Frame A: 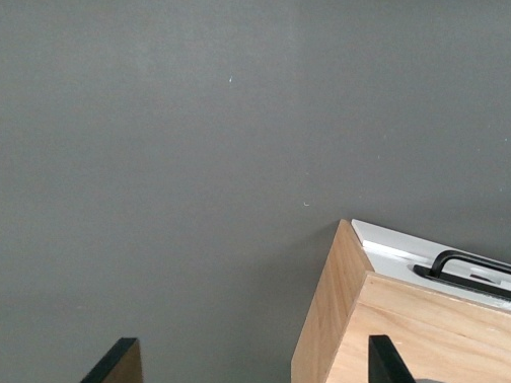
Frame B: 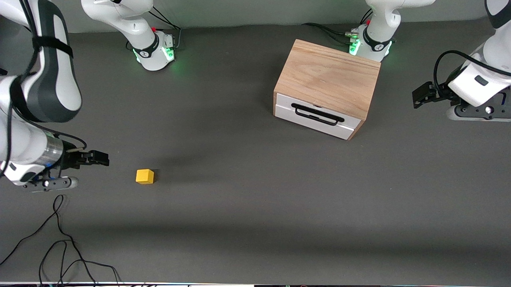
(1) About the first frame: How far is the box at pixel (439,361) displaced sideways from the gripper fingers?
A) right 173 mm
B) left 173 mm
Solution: A
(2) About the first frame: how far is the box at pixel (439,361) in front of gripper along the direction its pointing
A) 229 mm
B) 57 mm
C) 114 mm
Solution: A
